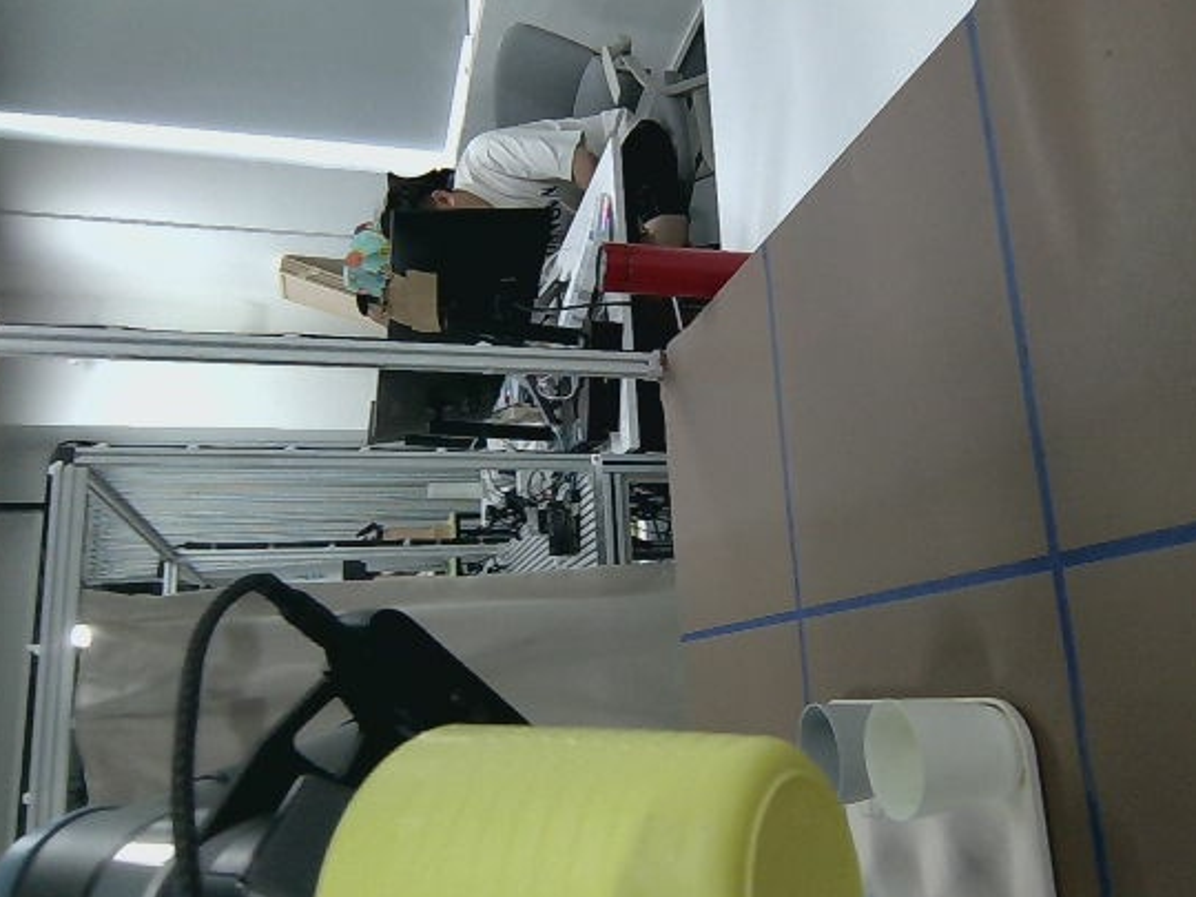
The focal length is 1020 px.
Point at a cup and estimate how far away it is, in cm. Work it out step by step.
Position in the image: (940, 756)
Endpoints: (866, 766), (1015, 734)
Size in pixels = sqrt((1015 - 866)**2 + (766 - 734)**2) = 152 px
Actual size ~ 10.1 cm
Depth = focal length * actual size / size in pixels = 1020 * 10.1 / 152 = 67.8 cm
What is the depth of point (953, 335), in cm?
75.8
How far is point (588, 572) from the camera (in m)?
1.932
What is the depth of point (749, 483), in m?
1.145
